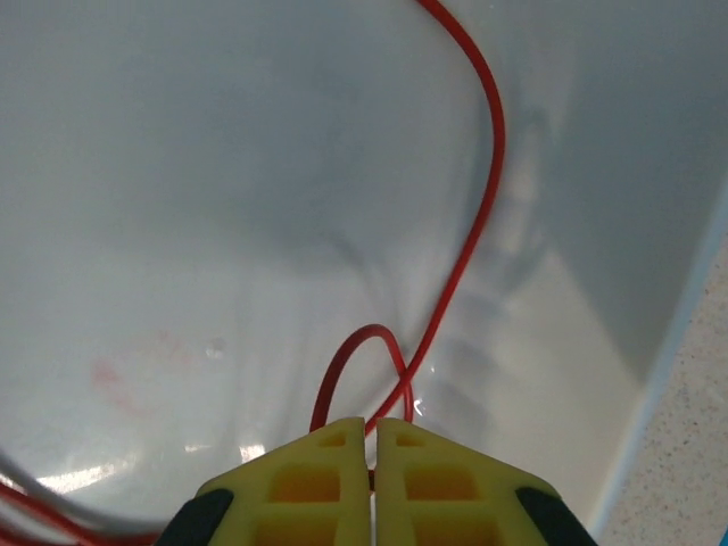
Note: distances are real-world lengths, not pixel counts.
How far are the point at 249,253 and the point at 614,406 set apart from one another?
0.09 meters

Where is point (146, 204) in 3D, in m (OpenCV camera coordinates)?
(-0.050, -0.017, 0.101)

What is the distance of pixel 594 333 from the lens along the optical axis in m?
0.10

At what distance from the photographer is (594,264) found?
3.99 inches

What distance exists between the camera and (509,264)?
0.12 meters

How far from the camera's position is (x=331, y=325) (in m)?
0.13

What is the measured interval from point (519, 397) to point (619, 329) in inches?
1.40

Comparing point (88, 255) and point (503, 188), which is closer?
point (88, 255)

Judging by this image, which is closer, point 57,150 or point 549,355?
point 57,150

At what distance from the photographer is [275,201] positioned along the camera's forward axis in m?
0.11

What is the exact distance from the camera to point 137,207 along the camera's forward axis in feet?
0.33

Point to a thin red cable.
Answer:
[498,148]

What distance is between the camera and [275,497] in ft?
0.23

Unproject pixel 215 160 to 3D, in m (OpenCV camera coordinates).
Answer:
(-0.035, -0.027, 0.103)

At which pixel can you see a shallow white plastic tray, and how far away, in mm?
(205, 171), 103 mm

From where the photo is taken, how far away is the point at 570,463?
105mm

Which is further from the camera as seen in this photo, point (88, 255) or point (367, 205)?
point (367, 205)

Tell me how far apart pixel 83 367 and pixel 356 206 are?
0.258ft
